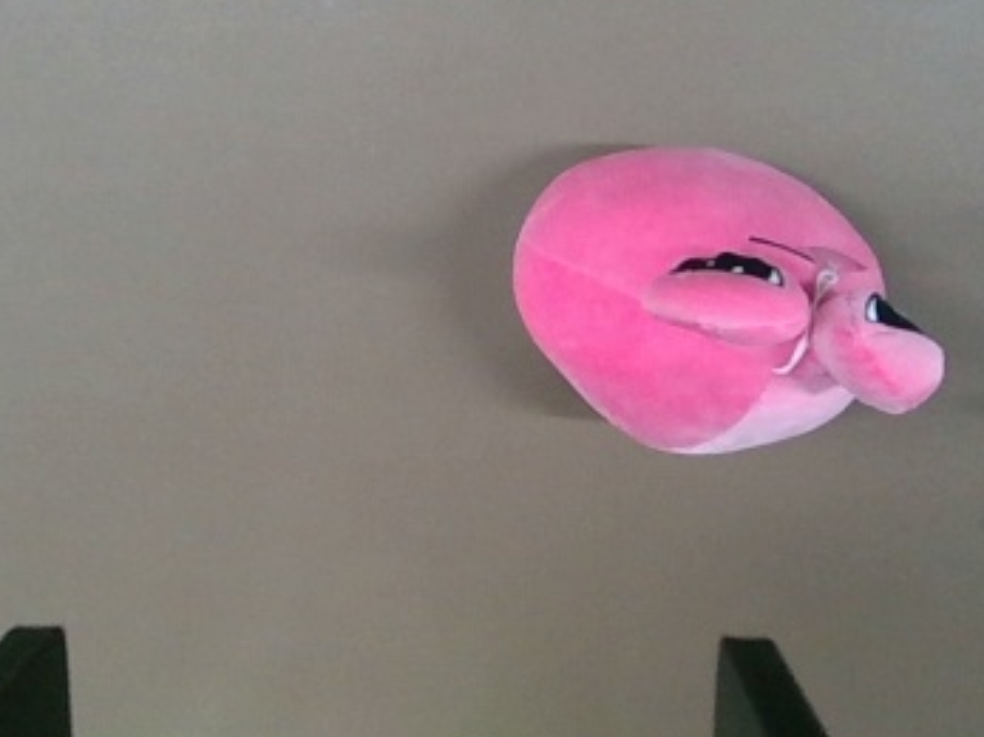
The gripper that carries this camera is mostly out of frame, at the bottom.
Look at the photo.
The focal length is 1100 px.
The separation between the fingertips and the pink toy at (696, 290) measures 0.295 m.
